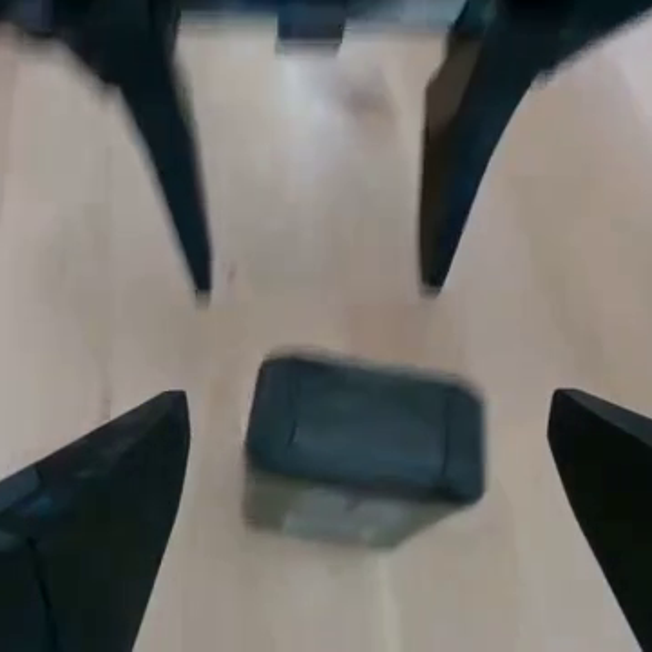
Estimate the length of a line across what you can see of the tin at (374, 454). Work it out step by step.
Real size ≈ 5.6 cm
Edges: (246, 435), (483, 471)
Apparent size = √((483 - 246)² + (471 - 435)²) = 240 px
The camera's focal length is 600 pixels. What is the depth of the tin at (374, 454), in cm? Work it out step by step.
Distance = focal length · real size / apparent size = 600 · 5.6 / 240 = 14.0 cm
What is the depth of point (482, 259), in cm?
26.7
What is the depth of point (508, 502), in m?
0.217
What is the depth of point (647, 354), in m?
0.254
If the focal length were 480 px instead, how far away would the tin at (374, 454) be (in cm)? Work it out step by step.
Distance = focal length · real size / apparent size = 480 · 5.6 / 240 = 11.2 cm
